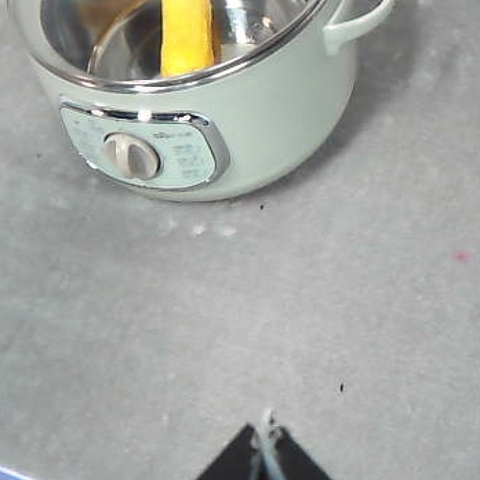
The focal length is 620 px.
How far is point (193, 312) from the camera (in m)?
0.465
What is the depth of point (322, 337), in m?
0.443
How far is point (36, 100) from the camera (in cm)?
58.1
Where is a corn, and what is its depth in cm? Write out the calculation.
Pixel: (186, 32)
Endpoints: (162, 33), (213, 33)
Size in pixels = 213 - 162 = 51 px
Actual size ≈ 3.9 cm
Distance from the camera = focal length × actual size / size in pixels = 620 × 3.9 / 51 = 47.4 cm
